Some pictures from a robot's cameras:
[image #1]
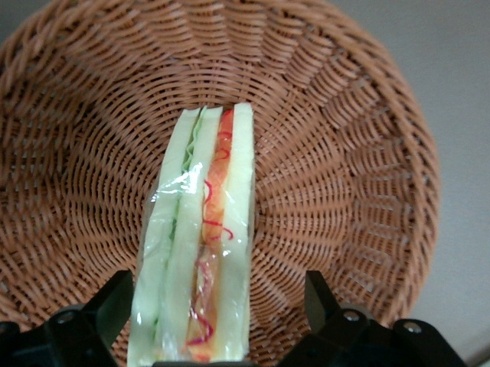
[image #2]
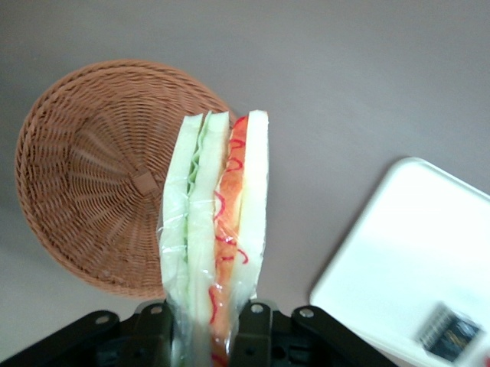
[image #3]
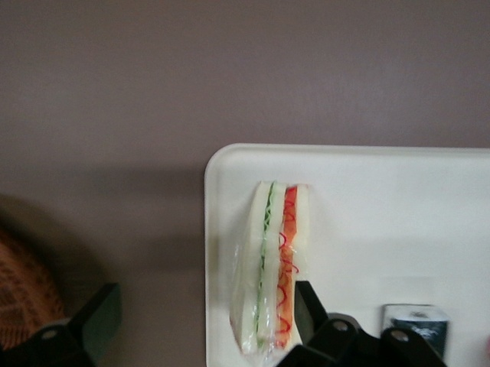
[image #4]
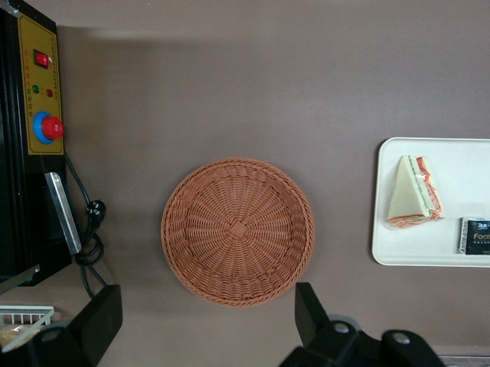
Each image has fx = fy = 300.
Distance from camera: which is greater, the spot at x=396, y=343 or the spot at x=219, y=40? The spot at x=219, y=40
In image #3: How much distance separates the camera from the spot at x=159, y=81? 29.1 cm
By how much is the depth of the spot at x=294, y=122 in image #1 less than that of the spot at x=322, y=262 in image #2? 21.7 cm
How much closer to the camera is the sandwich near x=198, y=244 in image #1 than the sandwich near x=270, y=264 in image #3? 11.9 cm
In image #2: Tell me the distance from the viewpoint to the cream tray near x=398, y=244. 41.1 cm
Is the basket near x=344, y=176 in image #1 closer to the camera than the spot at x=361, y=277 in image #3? Yes
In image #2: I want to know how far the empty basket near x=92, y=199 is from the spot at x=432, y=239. 46.7 cm
